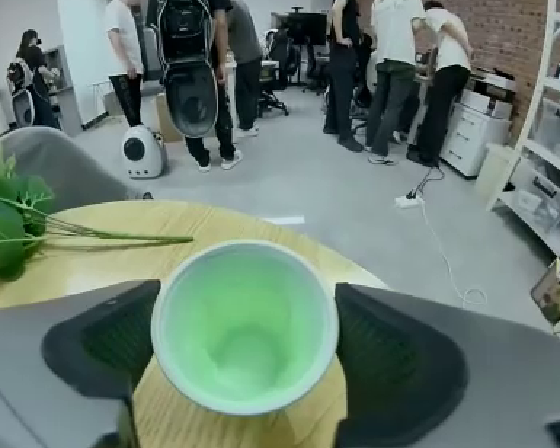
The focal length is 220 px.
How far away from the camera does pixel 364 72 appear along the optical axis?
2102mm

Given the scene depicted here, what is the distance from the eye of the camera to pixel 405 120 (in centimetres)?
221.7

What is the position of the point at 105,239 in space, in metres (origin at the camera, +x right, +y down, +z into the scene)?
(-0.185, 0.025, 0.195)

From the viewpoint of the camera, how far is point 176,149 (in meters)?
1.931

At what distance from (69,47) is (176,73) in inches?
111.27

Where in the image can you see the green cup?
[245,323]

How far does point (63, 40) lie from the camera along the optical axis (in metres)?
1.397

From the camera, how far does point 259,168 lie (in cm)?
176.1

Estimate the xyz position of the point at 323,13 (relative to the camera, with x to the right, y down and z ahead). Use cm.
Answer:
(116.5, -451.4, 348.4)

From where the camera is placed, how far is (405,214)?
1.440 m

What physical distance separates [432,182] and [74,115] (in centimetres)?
446.5

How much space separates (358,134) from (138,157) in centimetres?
232.9

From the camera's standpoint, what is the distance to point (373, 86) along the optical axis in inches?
80.60

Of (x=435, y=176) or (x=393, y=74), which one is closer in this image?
(x=393, y=74)

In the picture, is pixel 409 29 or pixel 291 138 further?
pixel 291 138

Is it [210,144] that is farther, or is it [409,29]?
[210,144]

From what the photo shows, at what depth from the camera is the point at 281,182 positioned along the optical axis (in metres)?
1.627

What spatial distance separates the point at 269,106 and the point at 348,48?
1689 mm
